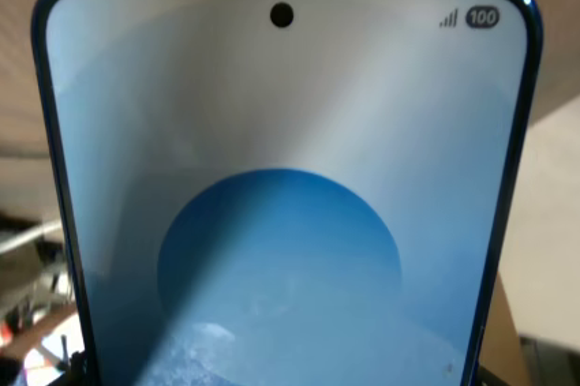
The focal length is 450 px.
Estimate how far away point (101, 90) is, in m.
0.074
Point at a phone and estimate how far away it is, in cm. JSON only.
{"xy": [285, 124], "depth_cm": 7.5}
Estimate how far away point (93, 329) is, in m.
0.089
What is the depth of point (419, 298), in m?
0.084
